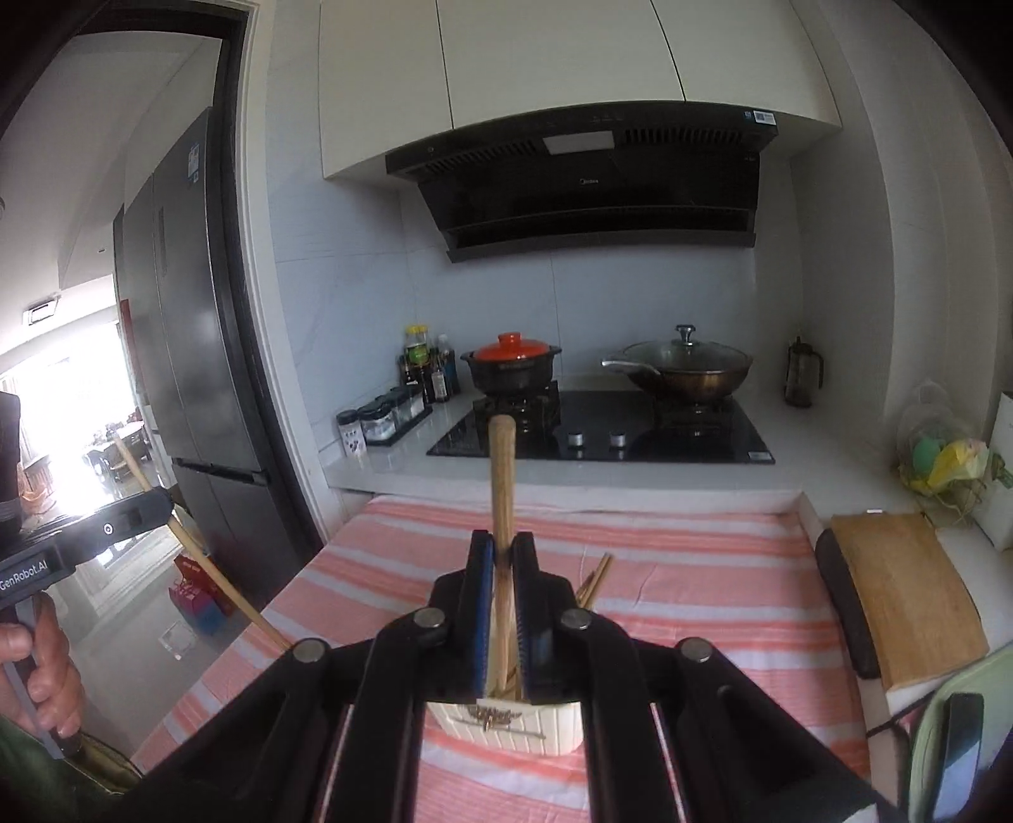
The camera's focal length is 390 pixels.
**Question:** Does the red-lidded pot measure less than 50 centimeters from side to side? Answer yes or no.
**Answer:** Yes.

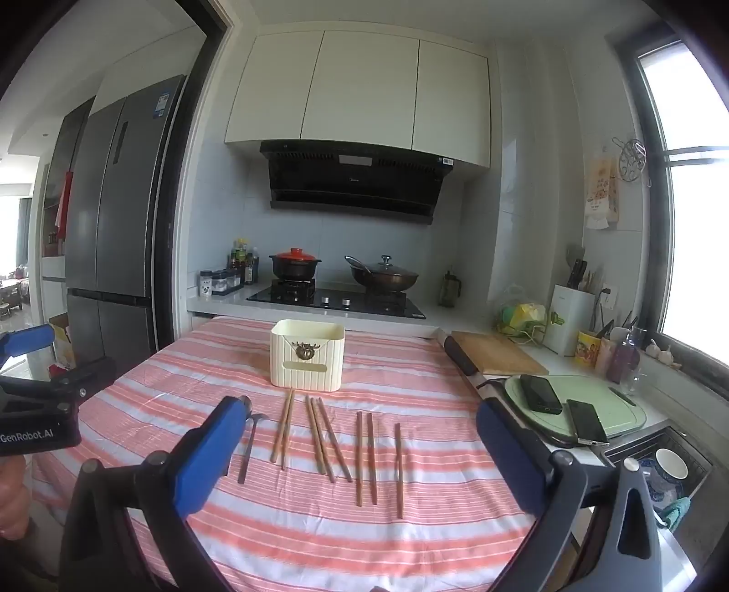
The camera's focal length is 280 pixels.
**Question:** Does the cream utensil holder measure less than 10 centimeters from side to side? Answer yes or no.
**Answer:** No.

